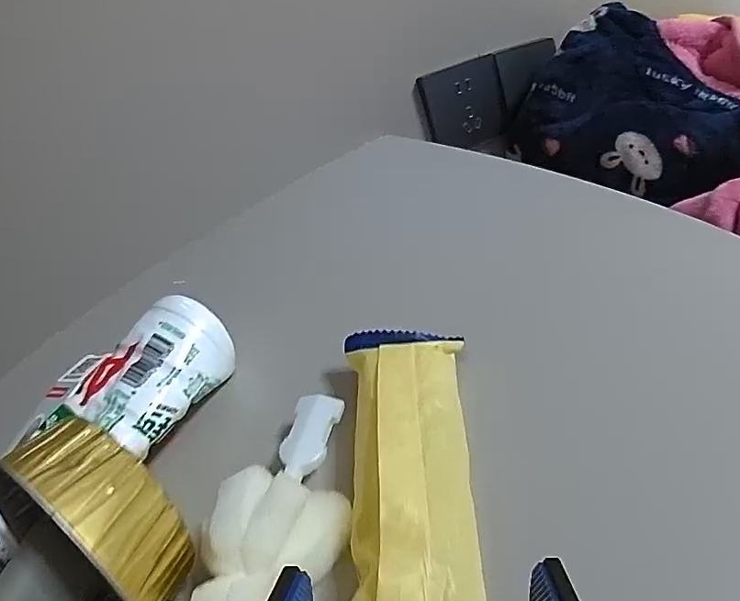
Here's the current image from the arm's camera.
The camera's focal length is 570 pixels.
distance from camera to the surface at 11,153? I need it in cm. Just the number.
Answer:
32.4
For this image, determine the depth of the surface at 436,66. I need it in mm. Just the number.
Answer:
484
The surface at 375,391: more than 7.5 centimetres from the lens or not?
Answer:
Yes
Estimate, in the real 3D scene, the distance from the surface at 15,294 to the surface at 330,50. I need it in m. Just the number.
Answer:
0.300
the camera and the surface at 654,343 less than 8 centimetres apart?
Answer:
No
